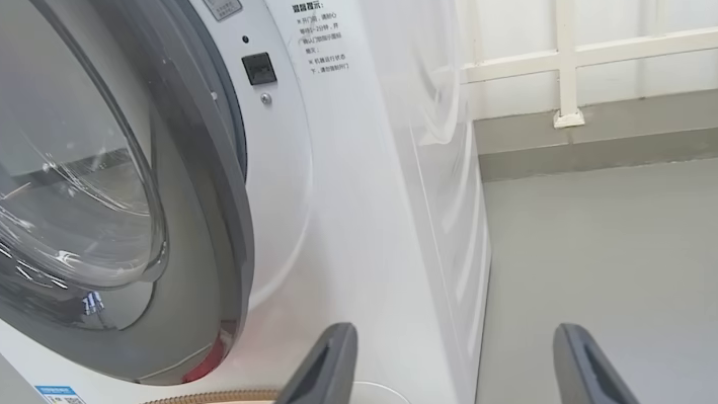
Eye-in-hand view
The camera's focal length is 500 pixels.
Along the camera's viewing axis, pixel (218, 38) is forty centimetres out.
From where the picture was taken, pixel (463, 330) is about fifty-three centimetres away.
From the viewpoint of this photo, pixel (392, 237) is forty-one centimetres away.
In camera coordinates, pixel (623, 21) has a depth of one hundred two centimetres.
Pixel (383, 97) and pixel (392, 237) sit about twelve centimetres from each other.
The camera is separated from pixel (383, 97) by thirty-six centimetres.
